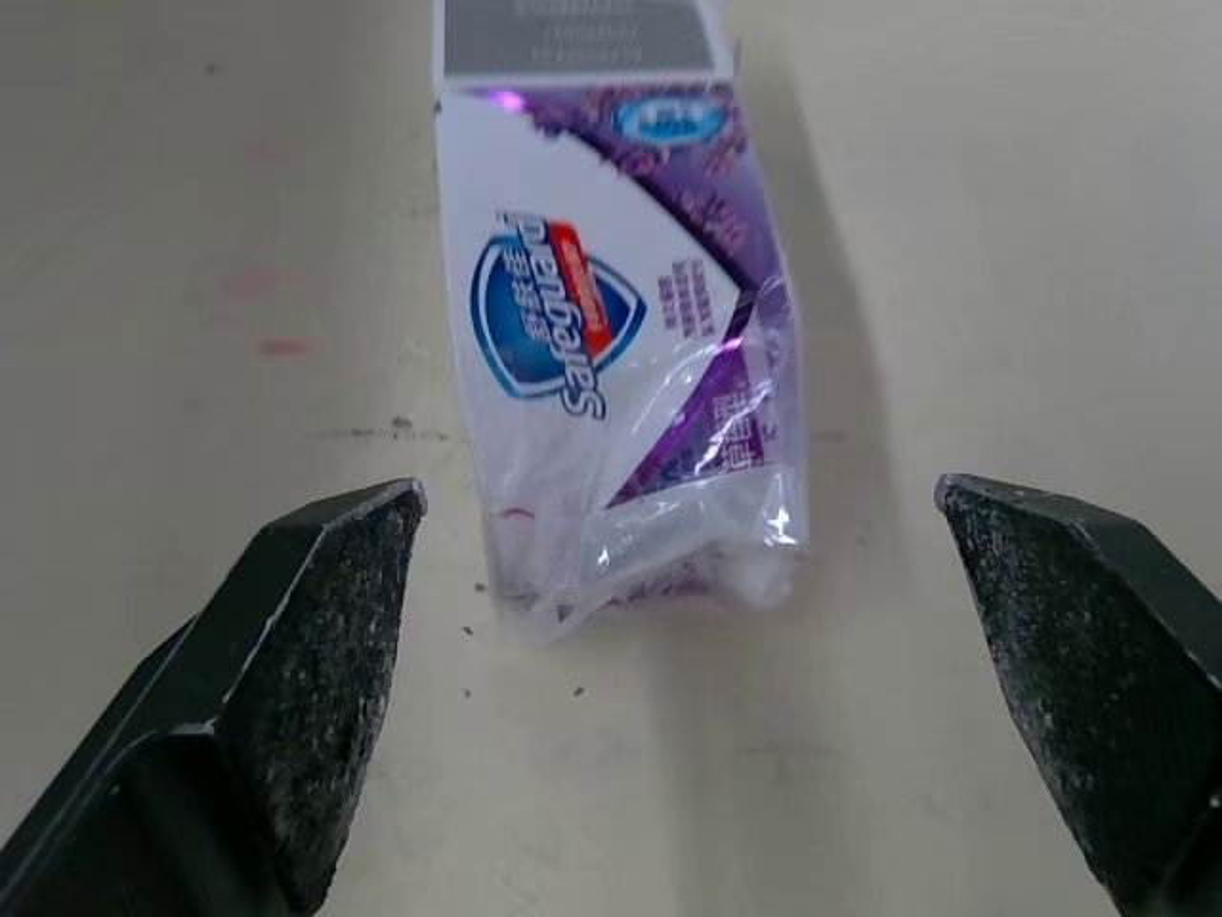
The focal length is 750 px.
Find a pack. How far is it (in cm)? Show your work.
Location: (617, 354)
Opposite edges: (453, 325), (787, 291)
Apparent span = √((787 - 453)² + (325 - 291)²) = 336 px
Real span ≈ 5.9 cm
Distance = focal length · real span / apparent span = 750 · 5.9 / 336 = 13.2 cm
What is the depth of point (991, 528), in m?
0.092
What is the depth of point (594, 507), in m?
0.124
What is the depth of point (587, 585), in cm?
12.3
